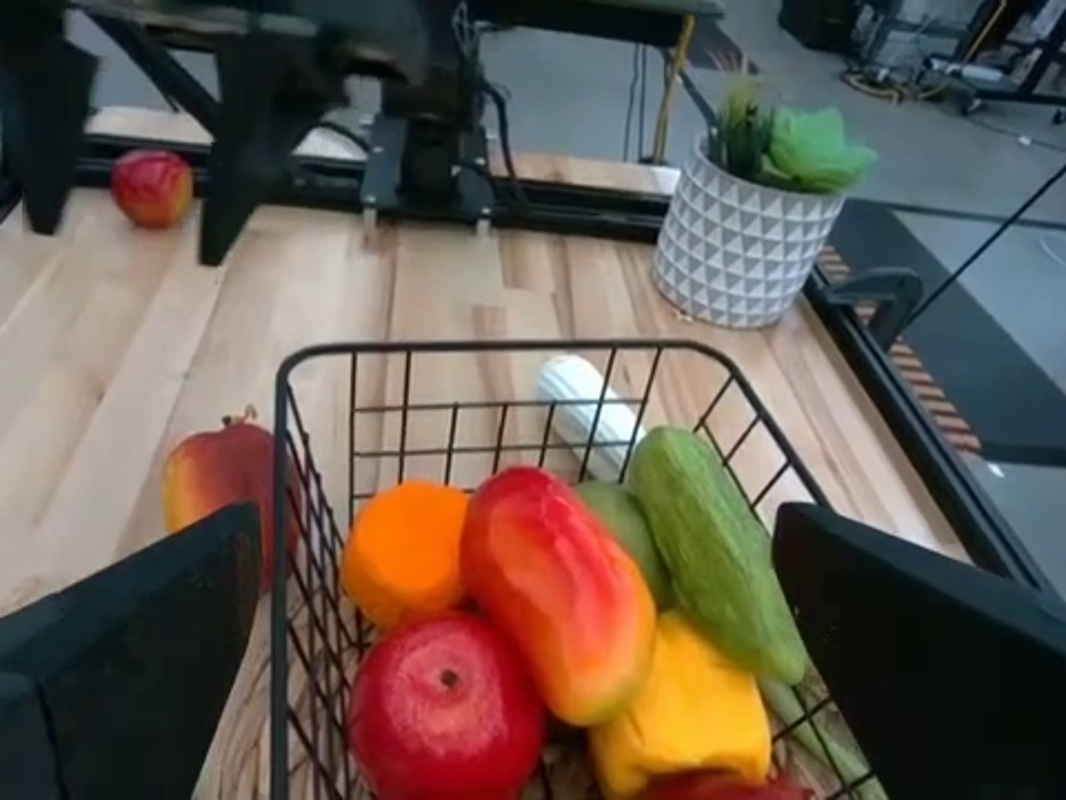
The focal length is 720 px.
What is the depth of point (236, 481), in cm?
35.0
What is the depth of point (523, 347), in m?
0.34
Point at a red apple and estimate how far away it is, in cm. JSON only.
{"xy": [152, 185], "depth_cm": 58.9}
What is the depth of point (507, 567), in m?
0.28
